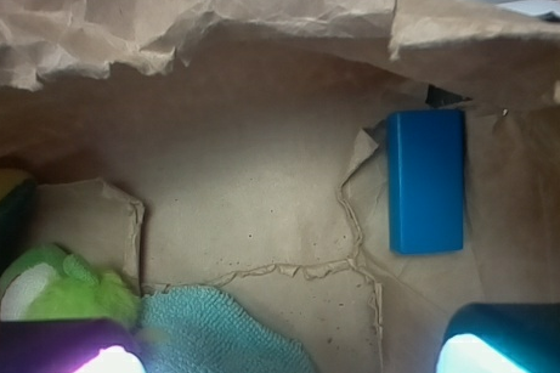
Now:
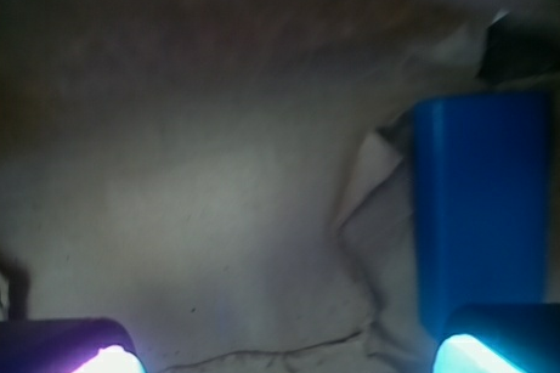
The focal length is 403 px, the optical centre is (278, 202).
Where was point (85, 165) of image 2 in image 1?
[193, 145]
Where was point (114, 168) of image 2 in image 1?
[210, 148]
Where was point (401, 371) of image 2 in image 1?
[379, 282]
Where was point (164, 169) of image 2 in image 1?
[239, 150]
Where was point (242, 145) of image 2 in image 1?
[286, 137]
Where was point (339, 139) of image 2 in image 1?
[343, 135]
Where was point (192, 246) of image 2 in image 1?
[252, 196]
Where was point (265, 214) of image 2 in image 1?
[297, 179]
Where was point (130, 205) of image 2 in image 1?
[217, 170]
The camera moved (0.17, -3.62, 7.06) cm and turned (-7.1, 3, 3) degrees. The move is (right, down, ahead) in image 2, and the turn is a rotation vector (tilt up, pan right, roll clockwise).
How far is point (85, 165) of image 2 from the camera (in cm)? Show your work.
Same point in image 1: (193, 145)
Lens distortion: small
Without the rotation = (193, 145) rotated by (7.1, -3, -3) degrees = (164, 97)
Shift in x = 164 - 85 = 79 px
Pixels from centre = 164 - 278 = -114 px
Depth = (focal length * move right - pixels from centre * move ahead) / shift = (403 * 0.17 - (-114) * 7.06) / 79 = (68.51 - (-804.84)) / 79 = 873.35 / 79 = 11.1 cm
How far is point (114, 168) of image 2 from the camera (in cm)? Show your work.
Same point in image 1: (210, 148)
Lens distortion: small
Without the rotation = (210, 148) rotated by (7.1, -3, -3) degrees = (182, 100)
Shift in x = 182 - 114 = 68 px
Pixels from centre = 182 - 278 = -96 px
Depth = (focal length * move right - pixels from centre * move ahead) / shift = (403 * 0.17 - (-96) * 7.06) / 68 = (68.51 - (-677.76)) / 68 = 746.27 / 68 = 11.0 cm
